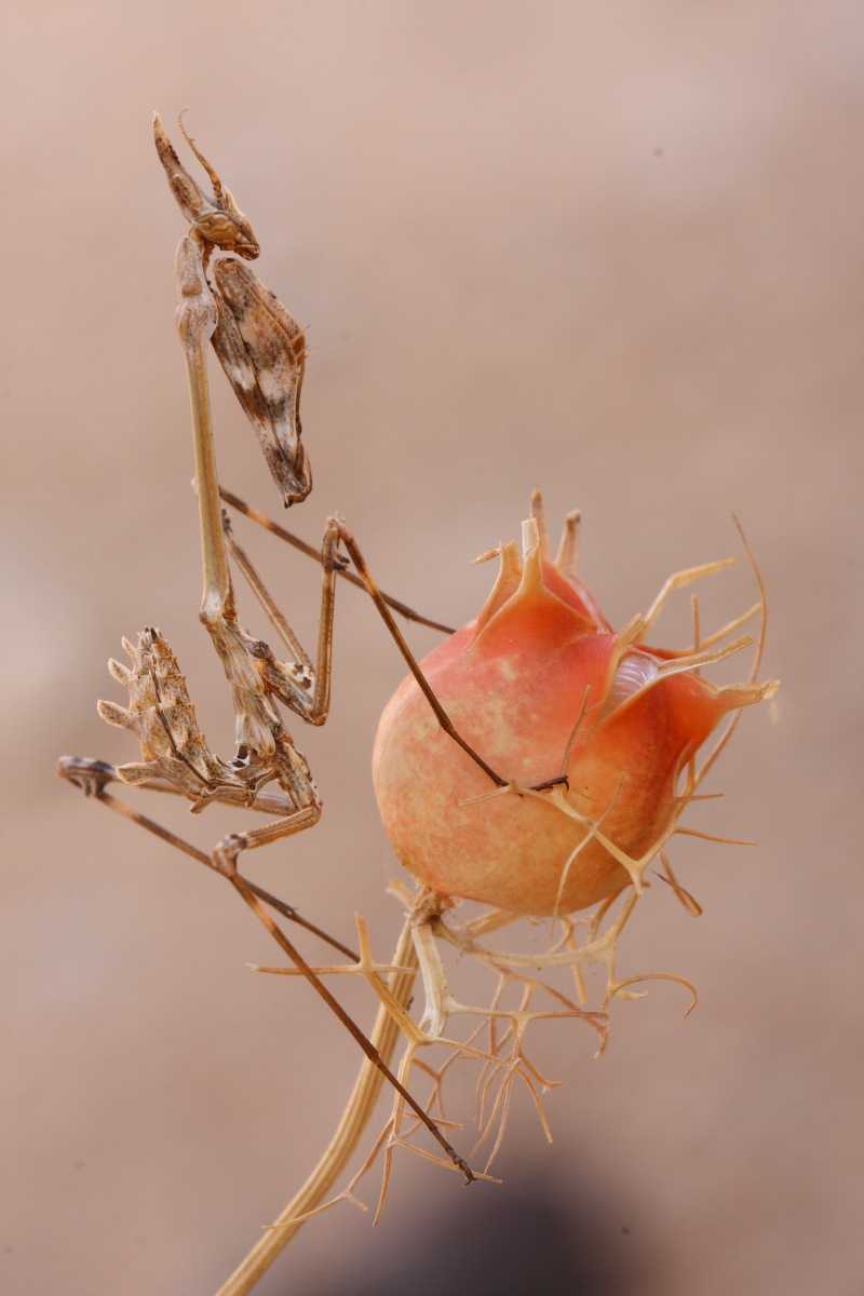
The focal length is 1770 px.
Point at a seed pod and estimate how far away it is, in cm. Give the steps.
Location: (540, 738)
Edges: (443, 893), (637, 617)
Apparent size = sqrt((637 - 443)^2 + (893 - 617)^2) = 337 px
Physical size: about 2.1 cm
Depth = focal length * physical size / apparent size = 1770 * 2.1 / 337 = 11.0 cm
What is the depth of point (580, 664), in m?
0.110
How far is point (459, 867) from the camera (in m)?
0.110
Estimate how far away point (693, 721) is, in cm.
11.5
